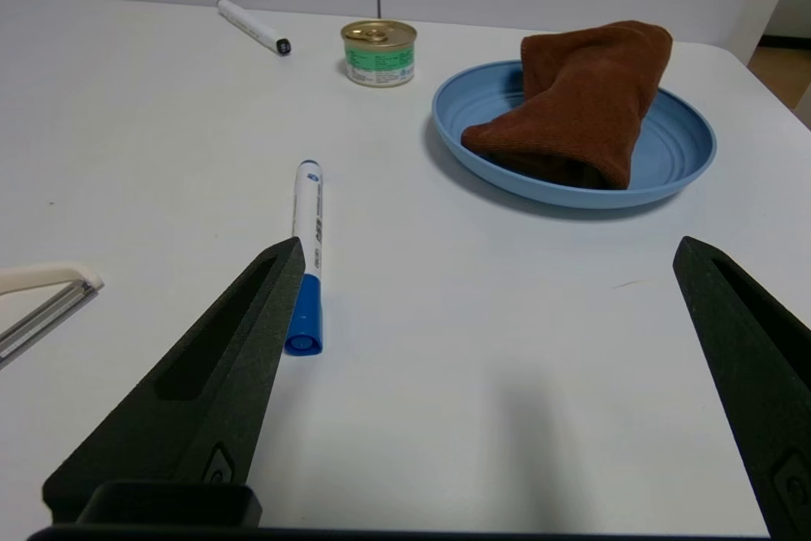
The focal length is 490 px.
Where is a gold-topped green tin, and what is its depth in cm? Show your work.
Pixel: (378, 52)
Edge pixels: (345, 52), (414, 52)
Apparent size = 414 − 345 = 69 px
Real size ≈ 6.0 cm
Distance from the camera = focal length × real size / apparent size = 490 × 6.0 / 69 = 42.6 cm
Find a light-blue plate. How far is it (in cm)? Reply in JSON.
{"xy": [682, 142], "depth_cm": 36.3}
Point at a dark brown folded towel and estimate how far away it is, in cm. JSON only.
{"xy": [577, 102], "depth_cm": 32.0}
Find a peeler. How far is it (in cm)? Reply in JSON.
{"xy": [21, 307], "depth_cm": 23.3}
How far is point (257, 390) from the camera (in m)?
0.091
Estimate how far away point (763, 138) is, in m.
0.405
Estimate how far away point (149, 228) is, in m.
0.281
